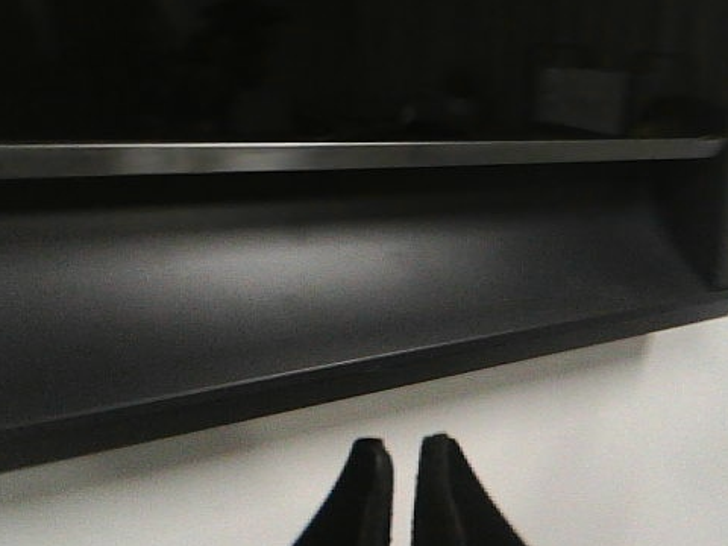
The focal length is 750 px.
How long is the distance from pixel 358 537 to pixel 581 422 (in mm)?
521

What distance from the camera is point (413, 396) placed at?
0.484 metres

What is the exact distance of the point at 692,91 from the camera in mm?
502

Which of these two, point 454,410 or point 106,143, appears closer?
point 106,143

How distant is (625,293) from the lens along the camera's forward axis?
19.01 inches

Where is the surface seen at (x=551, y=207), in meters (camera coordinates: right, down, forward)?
(0.122, -0.043, 0.482)

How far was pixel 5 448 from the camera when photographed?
30.0 cm

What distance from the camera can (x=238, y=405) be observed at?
1.139ft

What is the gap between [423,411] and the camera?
1.606ft

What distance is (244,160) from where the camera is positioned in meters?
0.334

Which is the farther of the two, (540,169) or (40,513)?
(540,169)

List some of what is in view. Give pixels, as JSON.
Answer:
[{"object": "dark range hood", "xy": [332, 175]}]

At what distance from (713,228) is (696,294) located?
0.155 feet

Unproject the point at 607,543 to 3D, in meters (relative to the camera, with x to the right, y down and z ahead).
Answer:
(0.198, 0.220, 0.599)

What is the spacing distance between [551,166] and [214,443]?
27.4cm

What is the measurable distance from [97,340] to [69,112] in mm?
100

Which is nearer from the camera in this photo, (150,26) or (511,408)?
(150,26)

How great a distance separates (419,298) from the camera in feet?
1.347
